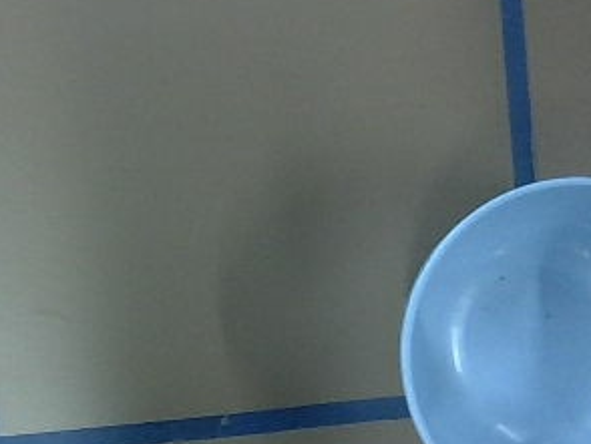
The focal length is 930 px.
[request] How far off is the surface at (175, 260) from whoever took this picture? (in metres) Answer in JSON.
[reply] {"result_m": 0.448}
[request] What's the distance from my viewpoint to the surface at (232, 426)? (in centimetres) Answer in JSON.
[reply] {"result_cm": 44.3}
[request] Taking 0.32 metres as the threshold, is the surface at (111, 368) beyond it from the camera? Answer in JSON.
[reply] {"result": true}
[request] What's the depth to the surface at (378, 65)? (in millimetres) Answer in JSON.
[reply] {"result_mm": 452}
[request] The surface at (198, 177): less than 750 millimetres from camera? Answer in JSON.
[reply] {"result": true}
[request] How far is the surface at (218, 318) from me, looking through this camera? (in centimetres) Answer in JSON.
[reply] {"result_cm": 45.2}
